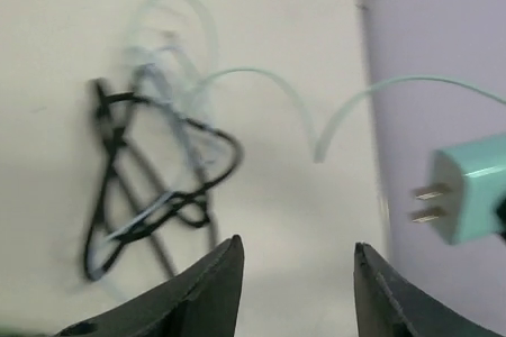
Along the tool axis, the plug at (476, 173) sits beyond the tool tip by 36 millimetres.
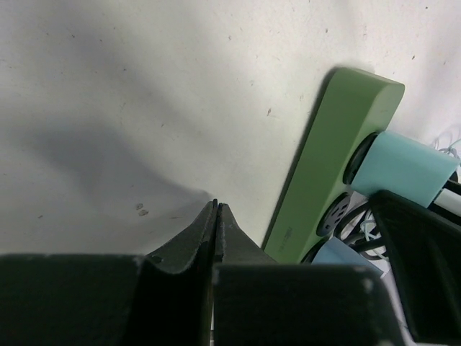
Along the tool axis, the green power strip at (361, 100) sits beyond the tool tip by 44 millimetres.
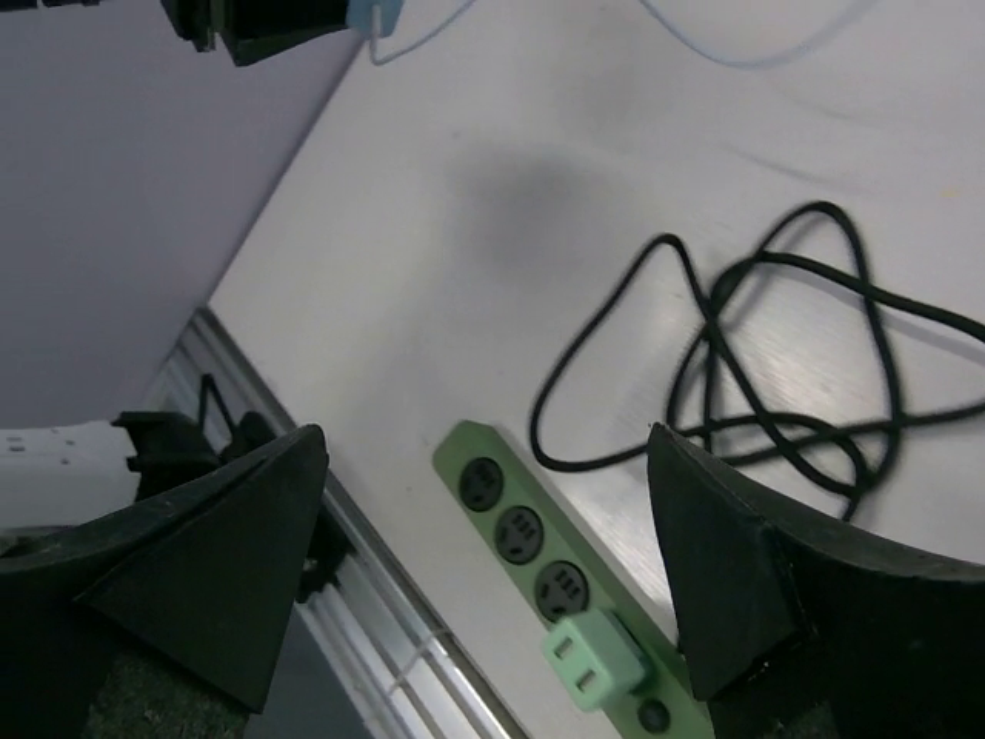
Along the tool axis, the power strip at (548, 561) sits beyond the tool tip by 65 millimetres.
